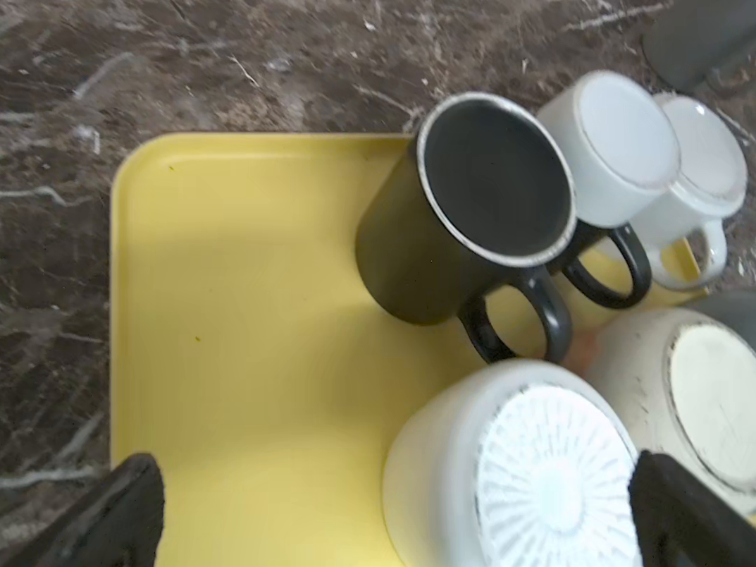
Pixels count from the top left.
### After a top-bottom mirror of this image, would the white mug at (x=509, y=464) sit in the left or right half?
right

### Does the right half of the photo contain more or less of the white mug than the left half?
more

